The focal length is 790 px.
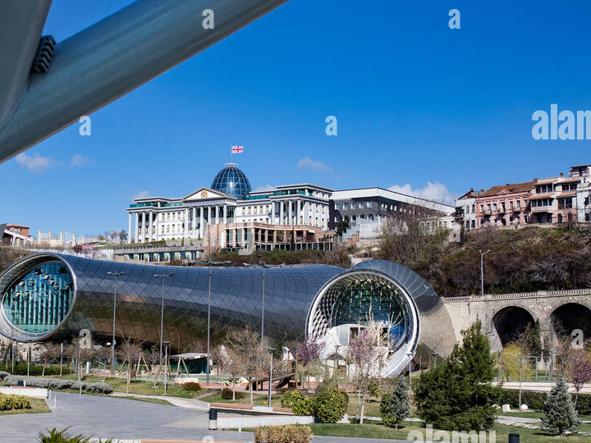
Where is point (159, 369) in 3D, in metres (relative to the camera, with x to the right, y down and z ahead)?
(-10.20, 11.13, 58.15)

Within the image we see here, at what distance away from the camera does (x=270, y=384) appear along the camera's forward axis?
113ft

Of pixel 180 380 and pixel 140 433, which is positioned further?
pixel 180 380

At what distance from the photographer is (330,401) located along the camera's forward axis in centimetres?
2744

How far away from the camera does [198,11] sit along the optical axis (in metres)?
2.73

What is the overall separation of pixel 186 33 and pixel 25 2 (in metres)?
0.55

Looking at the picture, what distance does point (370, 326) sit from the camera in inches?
1578

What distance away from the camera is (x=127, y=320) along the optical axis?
63978mm

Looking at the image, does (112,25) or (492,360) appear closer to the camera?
(112,25)

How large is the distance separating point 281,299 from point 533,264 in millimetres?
28664

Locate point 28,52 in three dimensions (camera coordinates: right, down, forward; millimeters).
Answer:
(-902, -571, 2627)

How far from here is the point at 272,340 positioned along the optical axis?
62.5 m

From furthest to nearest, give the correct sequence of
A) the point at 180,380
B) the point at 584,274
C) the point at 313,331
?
the point at 584,274 → the point at 313,331 → the point at 180,380

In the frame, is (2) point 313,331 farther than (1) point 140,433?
Yes

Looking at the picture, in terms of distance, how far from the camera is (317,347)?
49479mm

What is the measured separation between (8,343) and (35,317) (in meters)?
5.56

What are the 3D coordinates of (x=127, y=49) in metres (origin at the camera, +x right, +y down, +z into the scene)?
(-0.58, -0.59, 2.72)

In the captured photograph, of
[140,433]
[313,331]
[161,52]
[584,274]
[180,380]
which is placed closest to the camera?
[161,52]

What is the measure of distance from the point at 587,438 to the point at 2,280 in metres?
52.5

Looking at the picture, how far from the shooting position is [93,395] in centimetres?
3927

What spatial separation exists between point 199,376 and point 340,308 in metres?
13.6

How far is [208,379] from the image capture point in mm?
51007

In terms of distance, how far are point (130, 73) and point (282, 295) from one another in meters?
61.6
